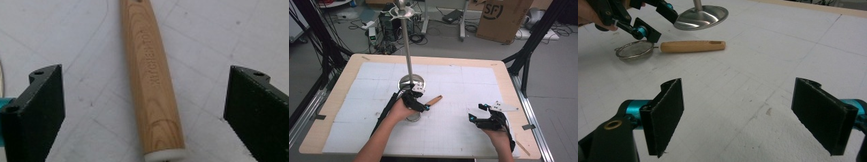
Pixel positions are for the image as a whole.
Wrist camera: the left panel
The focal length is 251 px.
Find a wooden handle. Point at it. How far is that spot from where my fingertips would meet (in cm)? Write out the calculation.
Where the fingertips would meet: pixel (142, 85), depth ≈ 11.4 cm
Wooden handle: pixel (151, 74), depth ≈ 13.1 cm
Forward = object depth - fingertip depth = 13.1 - 11.4 = 1.7 cm
Right of the fingertips ≈ 0.6 cm
Down from the fingertips ≈ -0.5 cm
Total distance = √(forward² + right² + down²) = √(1.7² + 0.6² + (-0.5)²) = 1.9 cm
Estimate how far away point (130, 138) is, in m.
0.136
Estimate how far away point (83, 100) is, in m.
0.145
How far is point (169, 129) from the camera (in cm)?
11.8
